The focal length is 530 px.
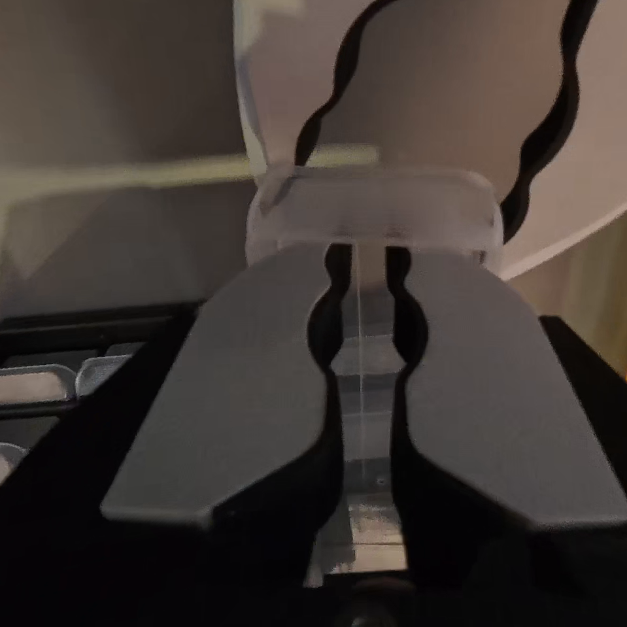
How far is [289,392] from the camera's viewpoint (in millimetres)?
81

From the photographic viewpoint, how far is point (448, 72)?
0.709 feet

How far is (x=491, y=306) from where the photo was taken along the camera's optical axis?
0.310ft

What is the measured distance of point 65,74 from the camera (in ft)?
0.76

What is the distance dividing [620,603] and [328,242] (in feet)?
0.27

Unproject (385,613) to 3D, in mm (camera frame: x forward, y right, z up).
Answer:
(53, 7, -29)

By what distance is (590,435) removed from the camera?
0.07m

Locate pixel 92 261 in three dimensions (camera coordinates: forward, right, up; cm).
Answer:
(29.7, -11.6, 3.1)

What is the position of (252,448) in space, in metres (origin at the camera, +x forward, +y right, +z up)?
(0.074, -0.007, -0.017)

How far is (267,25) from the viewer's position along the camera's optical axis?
0.10m

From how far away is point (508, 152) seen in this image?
23.7 cm

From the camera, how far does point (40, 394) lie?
28.1cm

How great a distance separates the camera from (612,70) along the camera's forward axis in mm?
86
